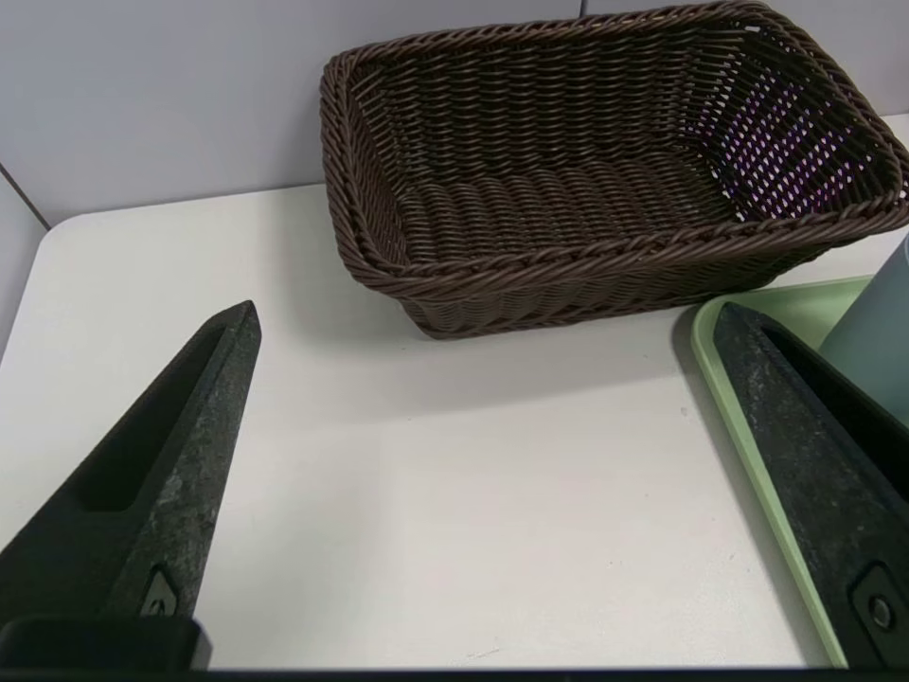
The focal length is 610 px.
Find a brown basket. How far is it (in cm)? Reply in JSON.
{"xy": [596, 167], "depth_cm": 44.7}
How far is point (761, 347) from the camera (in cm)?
10.6
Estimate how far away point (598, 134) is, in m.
0.44
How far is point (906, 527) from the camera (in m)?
0.07
